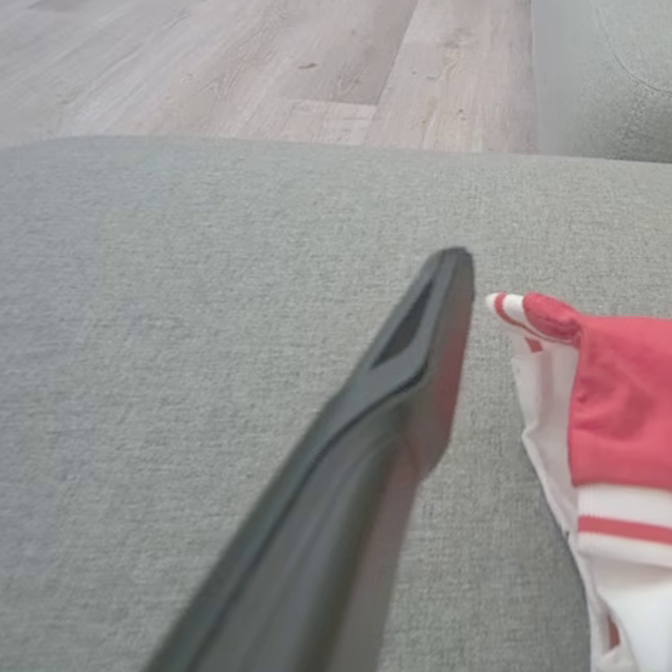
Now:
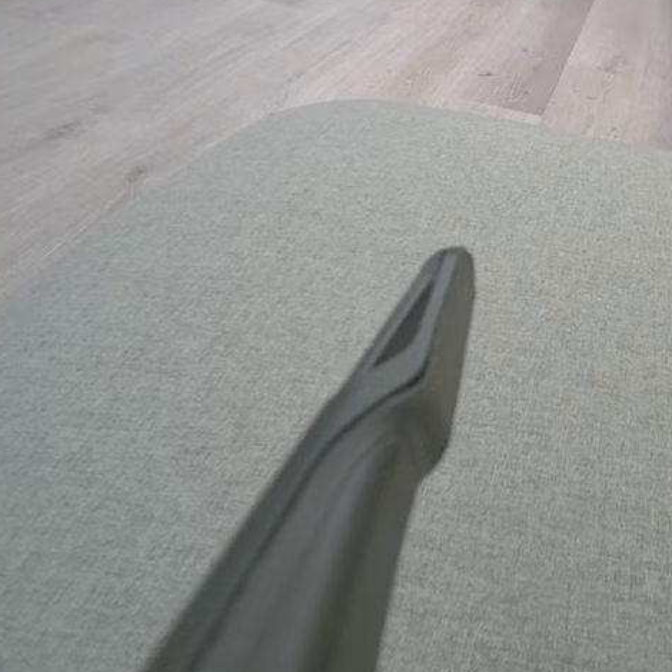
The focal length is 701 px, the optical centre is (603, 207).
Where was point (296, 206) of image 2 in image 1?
out of view
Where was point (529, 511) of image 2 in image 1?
out of view
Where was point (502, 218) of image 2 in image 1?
[210, 304]
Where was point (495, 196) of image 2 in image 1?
[205, 270]
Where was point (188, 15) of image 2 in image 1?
out of view
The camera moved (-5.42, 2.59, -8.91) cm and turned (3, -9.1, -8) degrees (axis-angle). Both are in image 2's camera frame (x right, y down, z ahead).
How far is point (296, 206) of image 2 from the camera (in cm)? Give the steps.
In image 1: out of view, so can't triangulate
Depth by eye: about 34.8 cm
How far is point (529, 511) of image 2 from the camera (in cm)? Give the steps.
In image 1: out of view, so can't triangulate
Depth by eye: about 21.9 cm
